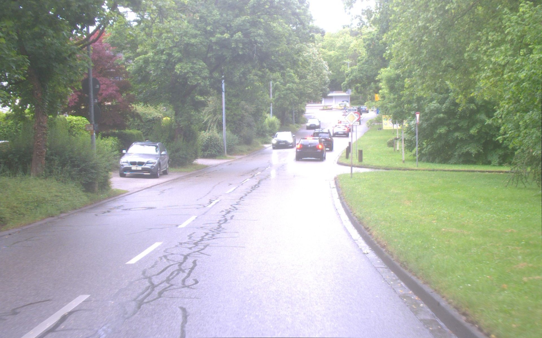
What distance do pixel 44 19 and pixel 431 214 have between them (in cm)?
895

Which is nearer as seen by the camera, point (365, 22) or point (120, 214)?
point (120, 214)

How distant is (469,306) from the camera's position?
28.4ft

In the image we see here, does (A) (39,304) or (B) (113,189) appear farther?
(B) (113,189)

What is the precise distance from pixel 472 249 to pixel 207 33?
1426 inches

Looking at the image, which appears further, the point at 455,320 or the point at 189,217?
the point at 189,217

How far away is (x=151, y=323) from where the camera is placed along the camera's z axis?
28.6 feet

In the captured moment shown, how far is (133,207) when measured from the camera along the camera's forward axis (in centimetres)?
2632

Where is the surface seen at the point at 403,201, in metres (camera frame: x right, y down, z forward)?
(3.54, 0.94, 25.47)

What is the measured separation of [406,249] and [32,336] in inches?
252

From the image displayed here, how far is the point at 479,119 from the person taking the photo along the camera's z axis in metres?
56.3

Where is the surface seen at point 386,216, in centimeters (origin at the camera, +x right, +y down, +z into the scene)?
(246, 106, 2026)

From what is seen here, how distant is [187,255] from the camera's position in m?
14.5

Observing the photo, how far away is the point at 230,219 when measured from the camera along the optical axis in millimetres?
21426

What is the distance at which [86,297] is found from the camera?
34.1 ft

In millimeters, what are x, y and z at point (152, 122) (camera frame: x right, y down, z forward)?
(-6333, -2321, 52305)

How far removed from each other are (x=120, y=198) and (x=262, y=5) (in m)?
20.9

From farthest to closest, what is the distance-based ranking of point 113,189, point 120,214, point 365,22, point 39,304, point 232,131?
point 232,131 → point 365,22 → point 113,189 → point 120,214 → point 39,304

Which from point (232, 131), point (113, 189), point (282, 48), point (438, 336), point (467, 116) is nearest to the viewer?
point (438, 336)

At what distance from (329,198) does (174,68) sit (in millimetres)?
23944

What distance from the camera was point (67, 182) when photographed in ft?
86.0

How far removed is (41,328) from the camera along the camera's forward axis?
8562mm

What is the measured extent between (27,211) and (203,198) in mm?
7294
